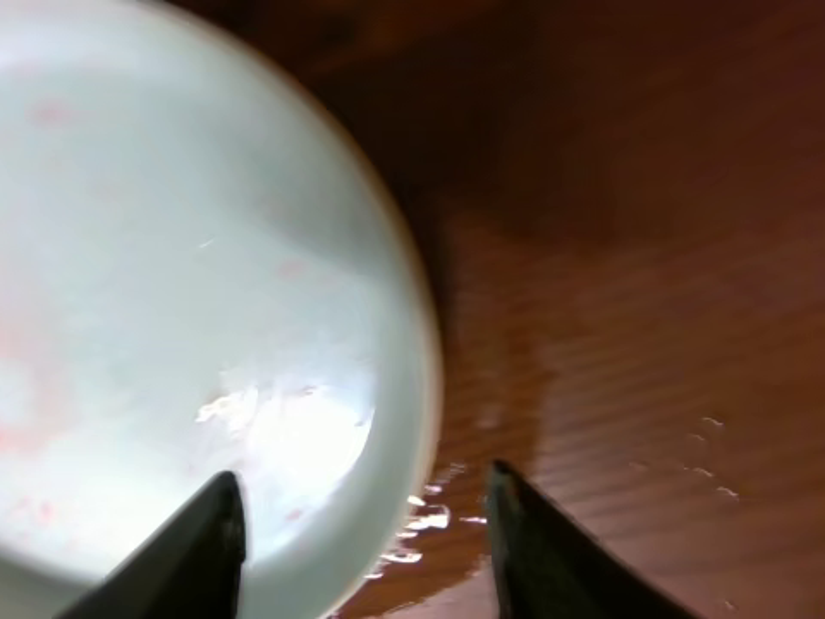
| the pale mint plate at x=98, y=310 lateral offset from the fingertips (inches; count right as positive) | -2.8 |
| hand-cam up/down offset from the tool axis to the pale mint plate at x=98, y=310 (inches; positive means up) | +0.2 |
